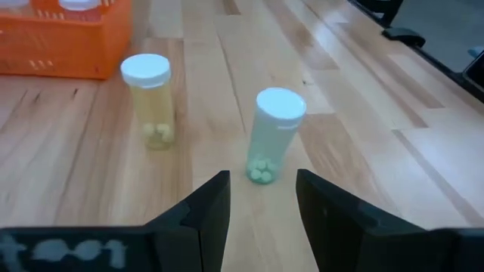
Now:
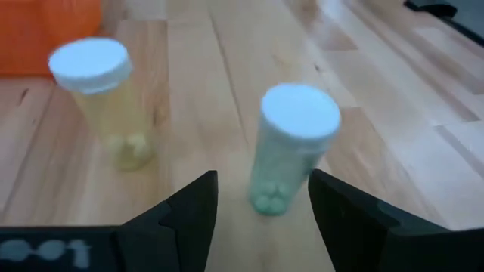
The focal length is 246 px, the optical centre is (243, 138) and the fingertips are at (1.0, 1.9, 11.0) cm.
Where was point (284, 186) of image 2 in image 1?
[272, 163]
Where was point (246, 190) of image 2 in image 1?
[244, 165]
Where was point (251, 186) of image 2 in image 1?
[247, 162]
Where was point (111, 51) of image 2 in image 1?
[159, 63]
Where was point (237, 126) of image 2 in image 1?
[239, 123]
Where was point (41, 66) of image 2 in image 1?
[92, 71]
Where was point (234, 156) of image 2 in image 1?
[236, 144]
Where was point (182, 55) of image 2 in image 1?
[196, 68]
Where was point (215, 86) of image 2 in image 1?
[222, 93]
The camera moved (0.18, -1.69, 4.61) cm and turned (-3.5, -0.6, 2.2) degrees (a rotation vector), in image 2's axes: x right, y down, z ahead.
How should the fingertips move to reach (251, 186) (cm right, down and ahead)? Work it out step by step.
Same point in image 1: (247, 162)
Lens distortion: small
Without the rotation = (247, 162) rotated by (3.5, 0.6, -2.2) degrees = (250, 147)
Disparity in y = 147 - 186 = -39 px
Pixels from centre = 147 - 138 = 9 px
Depth = (focal length * move down - pixels from centre * move ahead) / disparity = (246 * (-1.69) - 9 * 4.61) / (-39) = (-415.74 - 41.49) / (-39) = -457.23 / (-39) = 11.7 cm
Right of the camera = (x - centre x) * depth / focal length = (251 - 243) * 11.7 / 246 = 0.4 cm
Down from the camera = (y - centre y) * depth / focal length = (186 - 138) * 11.7 / 246 = 2.3 cm
From the fingertips = (right, down, depth) - fingertips = (0.4, 2.3, 11.7) - (1.0, 1.9, 11.0) = (-0.6, 0.4, 0.7) cm
Between the fingers? maybe
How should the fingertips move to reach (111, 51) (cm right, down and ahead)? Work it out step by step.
Same point in image 1: (159, 63)
Lens distortion: small
Without the rotation = (159, 63) rotated by (3.5, 0.6, -2.2) degrees = (157, 50)
Disparity in x = 157 - 111 = 46 px
Pixels from centre = 157 - 243 = -86 px
Depth = (focal length * move right - pixels from centre * move ahead) / disparity = (246 * 0.18 - (-86) * 4.61) / 46 = (44.28 - (-396.46)) / 46 = 440.74 / 46 = 9.6 cm
Right of the camera = (x - centre x) * depth / focal length = (111 - 243) * 9.6 / 246 = -5.2 cm
Down from the camera = (y - centre y) * depth / focal length = (51 - 138) * 9.6 / 246 = -3.4 cm
From the fingertips = (right, down, depth) - fingertips = (-5.2, -3.4, 9.6) - (1.0, 1.9, 11.0) = (-6.2, -5.3, -1.4) cm
Between the fingers? no
